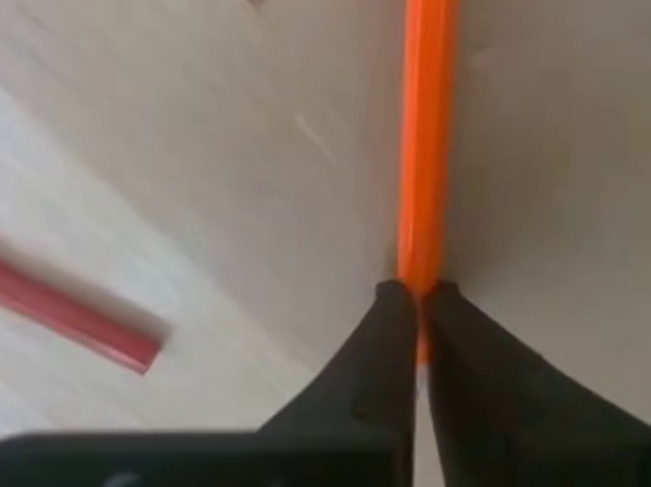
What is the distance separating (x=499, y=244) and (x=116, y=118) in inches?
2.75

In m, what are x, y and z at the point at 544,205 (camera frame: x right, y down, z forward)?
(0.037, -0.006, 0.093)

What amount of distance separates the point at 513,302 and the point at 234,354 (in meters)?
0.058

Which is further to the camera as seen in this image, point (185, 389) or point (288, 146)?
point (185, 389)

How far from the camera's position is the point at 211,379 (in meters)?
0.128

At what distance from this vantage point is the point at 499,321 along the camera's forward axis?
0.106 meters

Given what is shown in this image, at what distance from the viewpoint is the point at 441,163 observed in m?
0.091

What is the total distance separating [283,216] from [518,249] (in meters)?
0.042

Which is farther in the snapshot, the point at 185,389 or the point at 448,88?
the point at 185,389

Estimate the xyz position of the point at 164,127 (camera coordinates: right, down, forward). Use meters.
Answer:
(-0.027, -0.020, 0.099)

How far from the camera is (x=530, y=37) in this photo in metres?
0.080

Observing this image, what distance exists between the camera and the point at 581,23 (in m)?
0.078

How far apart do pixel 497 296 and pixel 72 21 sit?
0.086m

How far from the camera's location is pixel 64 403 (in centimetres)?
14.0

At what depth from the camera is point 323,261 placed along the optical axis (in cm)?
10.7

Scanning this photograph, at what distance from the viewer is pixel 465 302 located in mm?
94

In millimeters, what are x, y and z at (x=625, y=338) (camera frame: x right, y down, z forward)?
(57, 18, 103)

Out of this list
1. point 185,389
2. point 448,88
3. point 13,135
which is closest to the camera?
point 448,88

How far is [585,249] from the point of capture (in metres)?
0.096

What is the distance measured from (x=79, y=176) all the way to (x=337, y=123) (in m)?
0.049

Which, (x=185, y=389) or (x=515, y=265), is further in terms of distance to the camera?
(x=185, y=389)

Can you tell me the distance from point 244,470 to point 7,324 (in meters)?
0.114

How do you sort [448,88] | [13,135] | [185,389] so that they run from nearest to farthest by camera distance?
[448,88] < [13,135] < [185,389]
